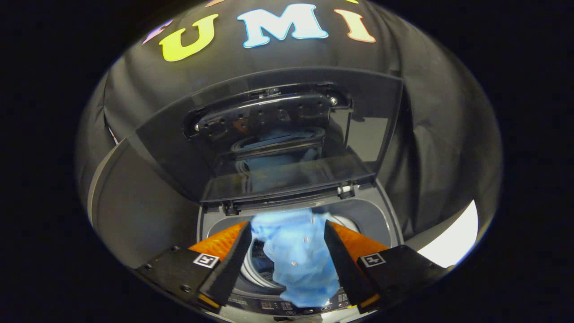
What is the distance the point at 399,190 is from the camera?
70.3cm

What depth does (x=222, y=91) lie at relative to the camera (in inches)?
4.93

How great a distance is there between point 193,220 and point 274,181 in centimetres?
22.5

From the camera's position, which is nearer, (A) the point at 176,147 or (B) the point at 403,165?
(A) the point at 176,147

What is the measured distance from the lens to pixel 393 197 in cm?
75.3

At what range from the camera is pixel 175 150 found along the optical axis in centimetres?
17.5

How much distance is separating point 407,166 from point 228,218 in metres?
0.906

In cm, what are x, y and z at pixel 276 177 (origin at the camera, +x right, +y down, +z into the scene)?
(-2.7, 2.8, 25.4)

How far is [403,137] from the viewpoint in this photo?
0.635m

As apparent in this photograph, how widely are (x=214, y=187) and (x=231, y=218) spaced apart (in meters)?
0.079

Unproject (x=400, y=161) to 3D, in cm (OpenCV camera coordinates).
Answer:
(67.5, -1.6, 69.9)

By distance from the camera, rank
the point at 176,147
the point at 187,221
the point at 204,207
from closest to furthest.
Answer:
the point at 176,147 → the point at 187,221 → the point at 204,207

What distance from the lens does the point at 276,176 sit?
0.251 meters

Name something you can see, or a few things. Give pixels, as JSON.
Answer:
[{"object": "dark lid", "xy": [278, 134]}, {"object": "clothes", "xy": [298, 258]}, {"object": "open tub", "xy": [264, 273]}, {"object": "washing machine", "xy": [372, 215]}, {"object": "control strip", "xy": [295, 311]}]

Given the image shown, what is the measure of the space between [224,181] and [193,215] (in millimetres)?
142

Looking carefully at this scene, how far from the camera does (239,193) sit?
268 mm

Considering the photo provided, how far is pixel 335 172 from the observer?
0.255m

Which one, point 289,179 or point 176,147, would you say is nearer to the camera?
point 176,147
